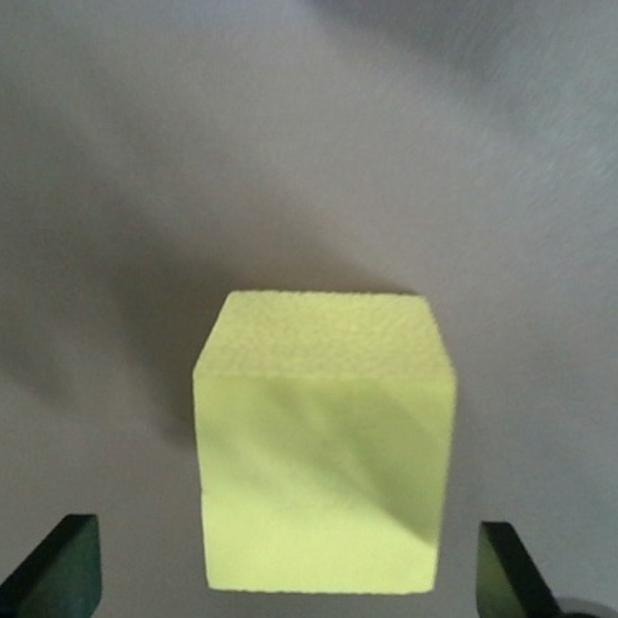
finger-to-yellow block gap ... 5 cm
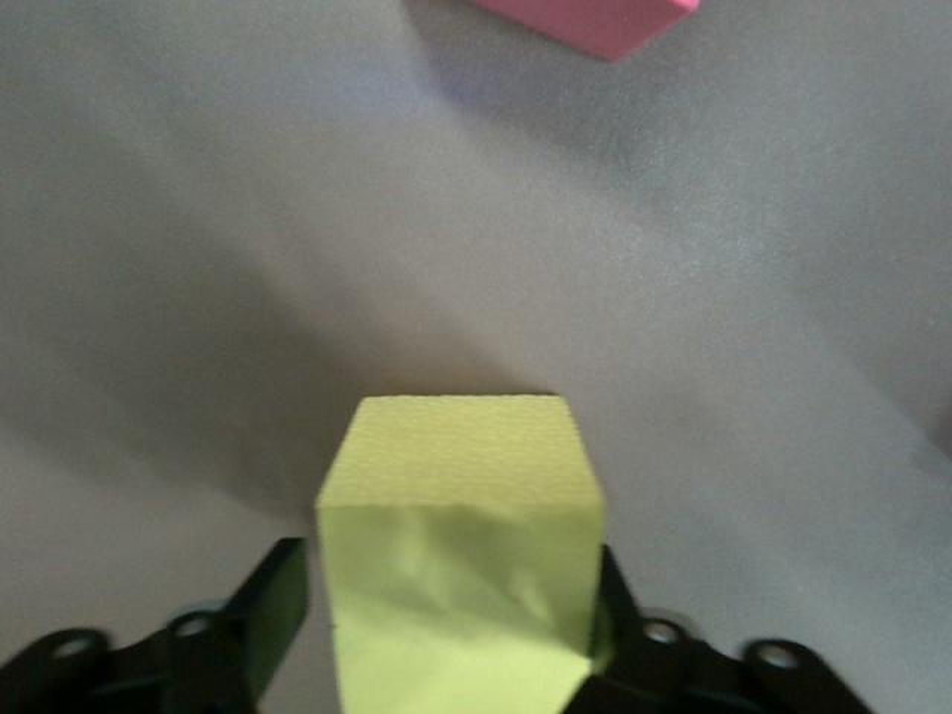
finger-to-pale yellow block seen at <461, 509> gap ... 6 cm
